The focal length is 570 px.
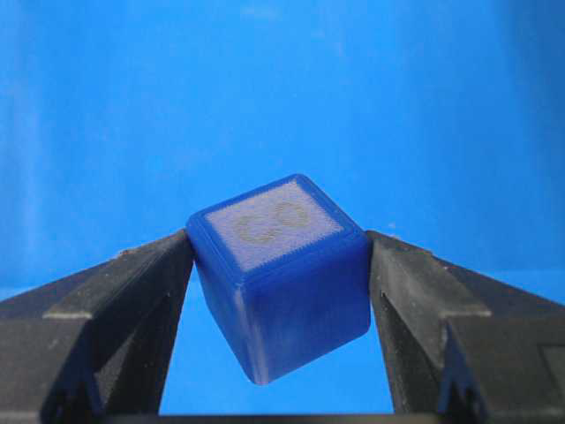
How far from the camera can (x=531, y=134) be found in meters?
0.461

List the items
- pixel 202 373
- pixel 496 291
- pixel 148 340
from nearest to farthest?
1. pixel 496 291
2. pixel 148 340
3. pixel 202 373

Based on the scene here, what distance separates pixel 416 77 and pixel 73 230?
0.286 metres

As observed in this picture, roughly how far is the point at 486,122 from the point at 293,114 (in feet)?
0.514

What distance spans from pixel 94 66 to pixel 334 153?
0.617ft

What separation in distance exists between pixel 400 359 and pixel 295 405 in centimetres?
26.6

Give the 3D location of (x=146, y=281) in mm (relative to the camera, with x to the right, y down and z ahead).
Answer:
(-25, 12, 111)

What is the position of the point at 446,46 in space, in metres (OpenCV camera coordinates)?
(0.138, -0.142, 0.471)

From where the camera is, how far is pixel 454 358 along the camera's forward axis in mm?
91

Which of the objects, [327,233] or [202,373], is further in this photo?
[202,373]

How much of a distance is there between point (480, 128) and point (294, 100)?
0.151 m

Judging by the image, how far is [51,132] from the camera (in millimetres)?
404

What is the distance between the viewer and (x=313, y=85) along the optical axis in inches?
17.50

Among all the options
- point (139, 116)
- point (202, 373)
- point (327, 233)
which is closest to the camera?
point (327, 233)

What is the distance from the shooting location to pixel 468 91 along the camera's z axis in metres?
0.463

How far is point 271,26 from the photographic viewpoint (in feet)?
1.484

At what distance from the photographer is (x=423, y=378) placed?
4.59 inches

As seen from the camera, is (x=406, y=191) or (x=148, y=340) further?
(x=406, y=191)

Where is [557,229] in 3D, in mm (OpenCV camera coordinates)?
(215, 8, 442)

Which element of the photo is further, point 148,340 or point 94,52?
point 94,52

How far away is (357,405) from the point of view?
384 mm

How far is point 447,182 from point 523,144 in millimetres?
75

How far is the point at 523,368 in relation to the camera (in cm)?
7.9
